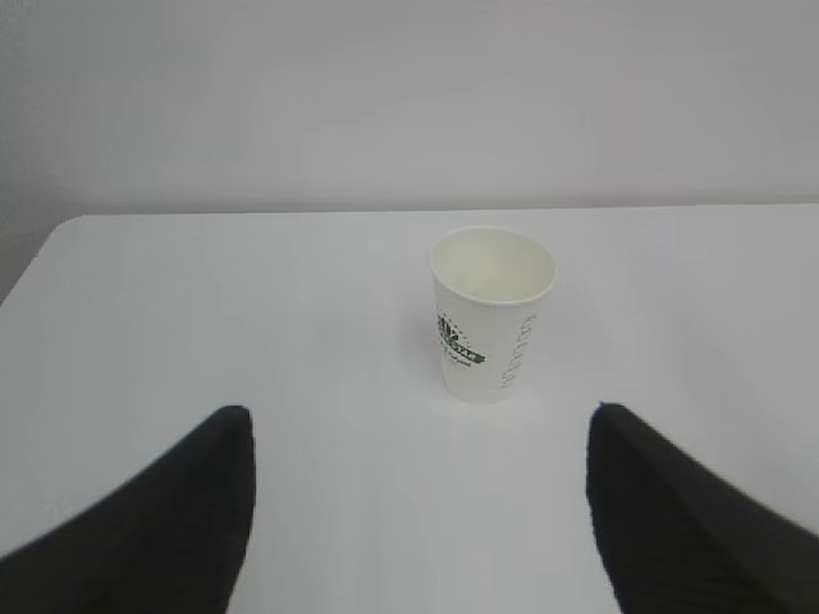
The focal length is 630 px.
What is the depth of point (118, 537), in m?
0.074
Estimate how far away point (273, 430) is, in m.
0.460
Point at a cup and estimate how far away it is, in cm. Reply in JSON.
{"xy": [493, 275], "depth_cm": 47.7}
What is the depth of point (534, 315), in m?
0.421
